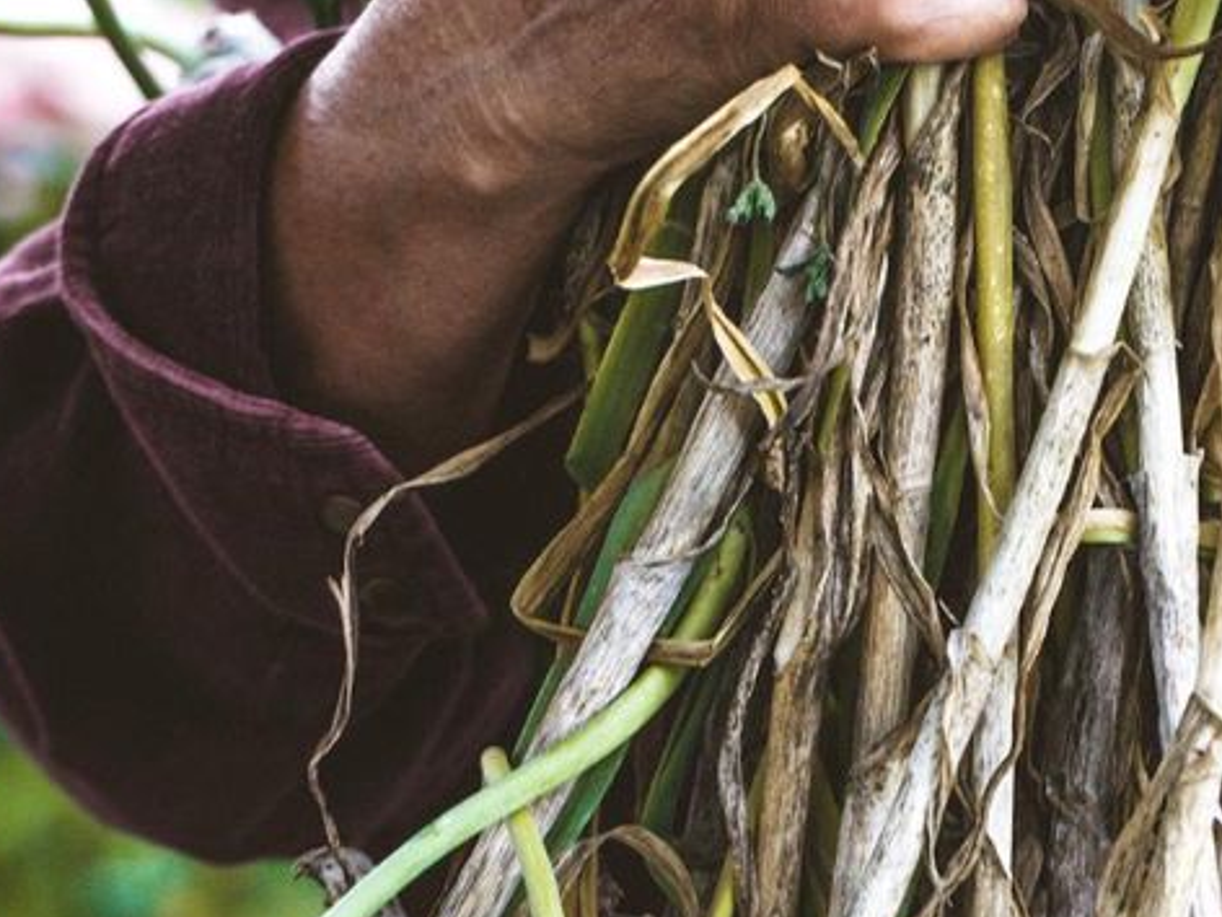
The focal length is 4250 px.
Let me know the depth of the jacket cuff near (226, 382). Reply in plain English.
About 64.1 centimeters.
